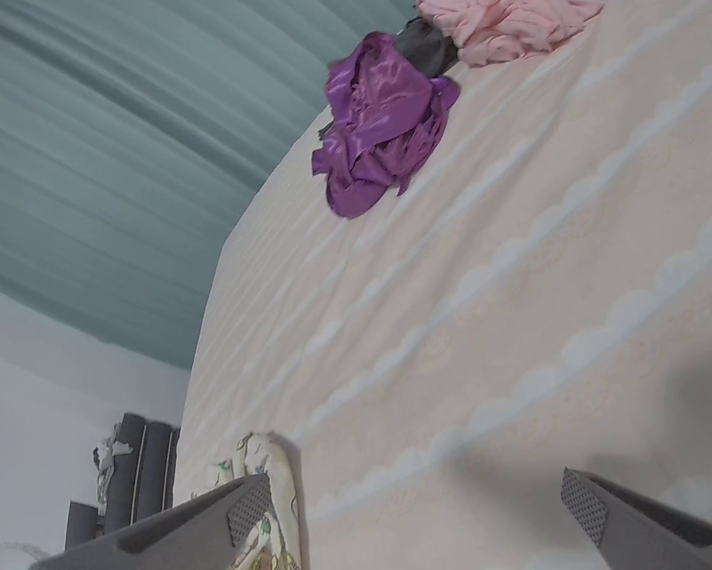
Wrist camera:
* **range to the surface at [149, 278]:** 178 cm
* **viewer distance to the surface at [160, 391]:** 197 cm
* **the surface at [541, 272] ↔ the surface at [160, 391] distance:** 247 cm
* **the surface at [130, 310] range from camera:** 186 cm
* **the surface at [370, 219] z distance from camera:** 34 cm
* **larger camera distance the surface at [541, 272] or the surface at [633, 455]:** the surface at [541, 272]
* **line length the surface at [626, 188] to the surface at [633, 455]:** 14 cm
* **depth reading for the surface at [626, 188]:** 13 cm
